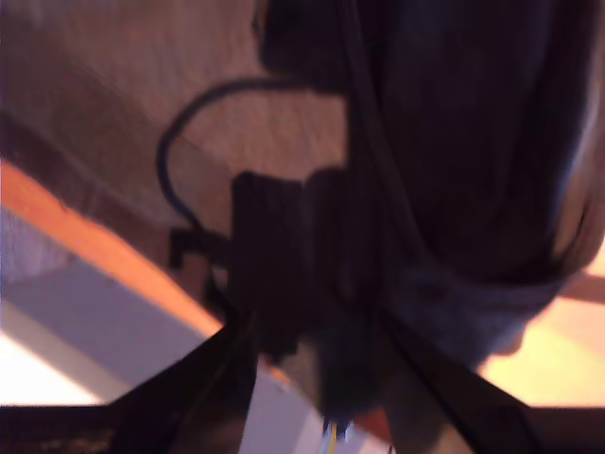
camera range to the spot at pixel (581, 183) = 13.7 cm.
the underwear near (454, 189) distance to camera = 15.2 cm.
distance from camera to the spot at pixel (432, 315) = 16.3 cm.
